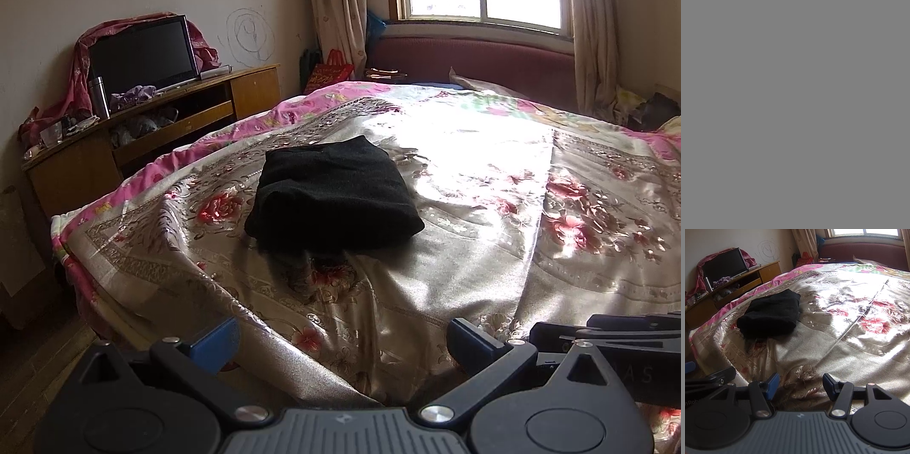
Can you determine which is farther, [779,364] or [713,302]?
[713,302]

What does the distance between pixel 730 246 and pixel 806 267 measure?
122.3 cm

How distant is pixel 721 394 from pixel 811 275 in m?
0.911

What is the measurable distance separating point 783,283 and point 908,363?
0.969 metres

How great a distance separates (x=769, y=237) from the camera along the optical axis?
1709 millimetres

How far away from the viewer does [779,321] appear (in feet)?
1.181

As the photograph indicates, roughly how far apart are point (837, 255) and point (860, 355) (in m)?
2.240

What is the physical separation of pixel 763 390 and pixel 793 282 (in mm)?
889

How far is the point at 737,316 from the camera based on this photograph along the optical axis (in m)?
0.631

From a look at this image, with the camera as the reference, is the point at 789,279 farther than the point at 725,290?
No

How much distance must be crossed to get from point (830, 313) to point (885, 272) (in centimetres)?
80.9

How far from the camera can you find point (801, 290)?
0.598m

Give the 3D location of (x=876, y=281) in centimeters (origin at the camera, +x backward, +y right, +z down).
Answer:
(-57.2, 44.3, -34.6)

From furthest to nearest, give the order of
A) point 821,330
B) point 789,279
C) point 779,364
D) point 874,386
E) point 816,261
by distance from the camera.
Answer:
point 816,261 → point 789,279 → point 821,330 → point 779,364 → point 874,386

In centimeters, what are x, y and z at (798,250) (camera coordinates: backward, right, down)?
(-224.6, 1.3, -194.4)

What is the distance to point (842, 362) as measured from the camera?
0.809ft

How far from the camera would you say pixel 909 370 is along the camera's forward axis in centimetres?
18.4

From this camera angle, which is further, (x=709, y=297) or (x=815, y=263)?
(x=815, y=263)

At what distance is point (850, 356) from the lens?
0.256 m

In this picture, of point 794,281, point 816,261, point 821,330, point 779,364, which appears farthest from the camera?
point 816,261

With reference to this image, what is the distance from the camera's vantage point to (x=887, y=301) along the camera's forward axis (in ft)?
1.305

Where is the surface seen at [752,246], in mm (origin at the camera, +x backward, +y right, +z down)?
(-1563, -730, -1532)

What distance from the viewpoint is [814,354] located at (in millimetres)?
274
